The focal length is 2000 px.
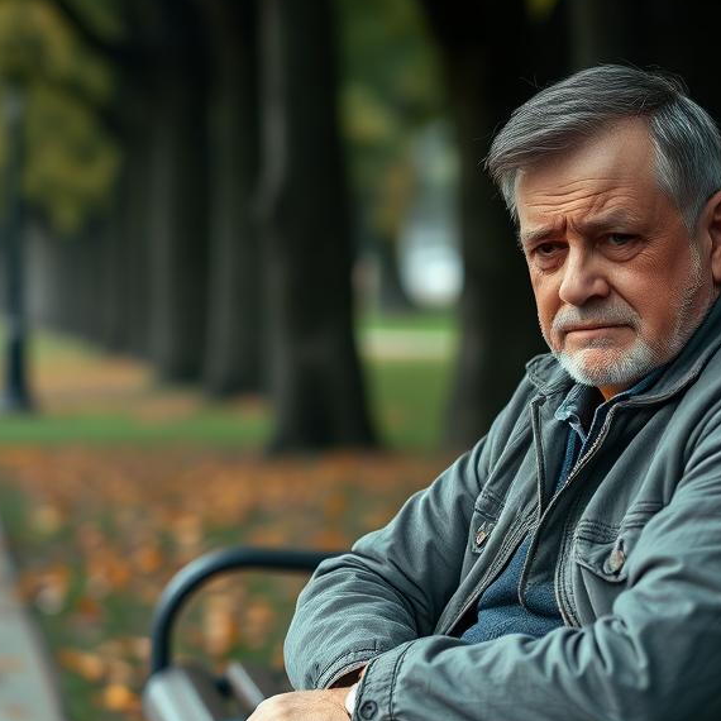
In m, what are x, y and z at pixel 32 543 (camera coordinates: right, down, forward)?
(-1.86, 1.04, 11.37)

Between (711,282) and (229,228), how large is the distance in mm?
18852

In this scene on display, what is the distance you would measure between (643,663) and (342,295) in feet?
45.0

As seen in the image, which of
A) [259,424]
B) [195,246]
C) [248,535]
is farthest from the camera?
[195,246]

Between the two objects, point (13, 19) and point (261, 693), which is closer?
point (261, 693)

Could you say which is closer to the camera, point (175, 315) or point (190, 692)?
point (190, 692)

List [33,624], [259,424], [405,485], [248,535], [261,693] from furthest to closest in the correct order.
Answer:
[259,424]
[405,485]
[248,535]
[33,624]
[261,693]

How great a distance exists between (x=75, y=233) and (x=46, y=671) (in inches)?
1576

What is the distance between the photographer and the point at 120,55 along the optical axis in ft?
82.2

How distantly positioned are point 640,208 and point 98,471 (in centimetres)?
1279

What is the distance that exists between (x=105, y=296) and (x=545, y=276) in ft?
134

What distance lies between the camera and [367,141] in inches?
1343

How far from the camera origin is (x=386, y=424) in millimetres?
18999

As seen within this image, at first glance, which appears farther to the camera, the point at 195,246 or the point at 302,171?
the point at 195,246

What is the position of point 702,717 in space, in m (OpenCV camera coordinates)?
(0.41, 0.42, 2.34)

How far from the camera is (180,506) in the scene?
41.6 ft

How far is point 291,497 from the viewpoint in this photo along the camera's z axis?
12730mm

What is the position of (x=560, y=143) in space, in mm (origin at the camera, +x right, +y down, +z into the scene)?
(272, -294, 2712)

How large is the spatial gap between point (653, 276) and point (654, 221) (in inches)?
3.0

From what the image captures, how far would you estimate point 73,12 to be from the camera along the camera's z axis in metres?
23.6

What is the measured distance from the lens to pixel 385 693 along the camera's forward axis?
257 centimetres

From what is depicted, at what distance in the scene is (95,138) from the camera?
33.7 metres

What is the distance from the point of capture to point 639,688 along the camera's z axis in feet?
7.66
